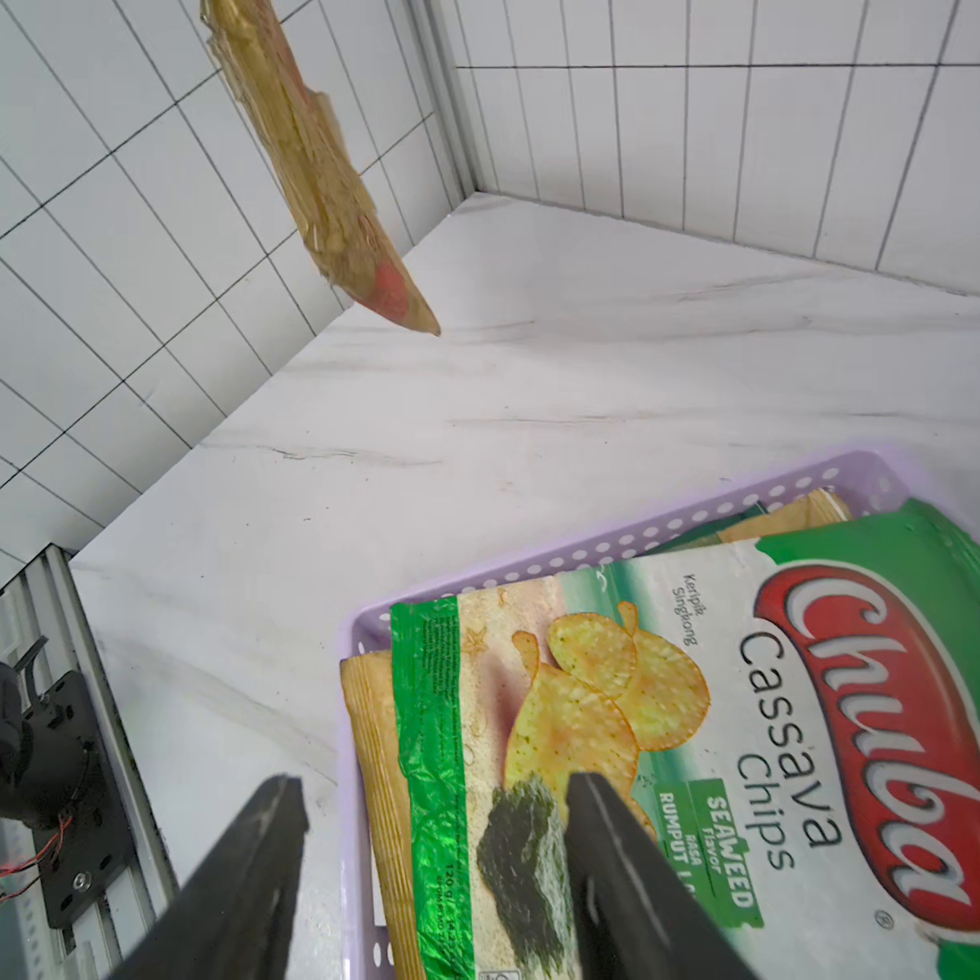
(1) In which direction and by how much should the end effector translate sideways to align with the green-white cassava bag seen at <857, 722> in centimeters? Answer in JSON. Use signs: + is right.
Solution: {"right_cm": 18.4}
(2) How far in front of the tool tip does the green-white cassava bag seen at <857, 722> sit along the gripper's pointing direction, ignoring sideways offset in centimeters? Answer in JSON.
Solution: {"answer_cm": 11.1}
